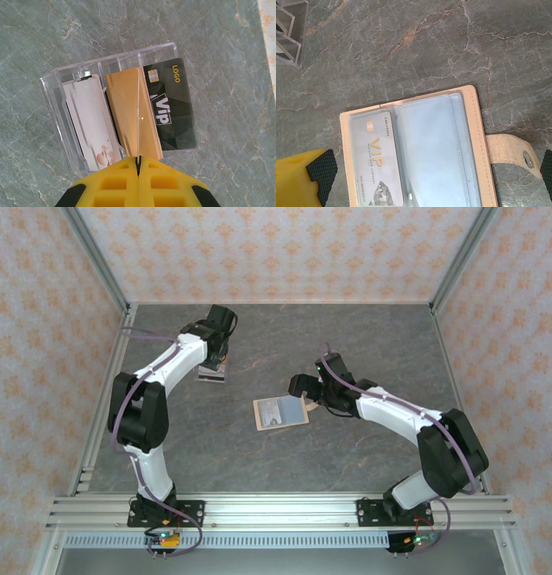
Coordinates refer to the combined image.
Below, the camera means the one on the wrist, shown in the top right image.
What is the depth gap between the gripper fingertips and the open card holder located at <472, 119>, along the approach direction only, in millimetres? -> About 69 millimetres, forward only.
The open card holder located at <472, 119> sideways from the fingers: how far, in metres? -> From here, 0.027 metres to the right.
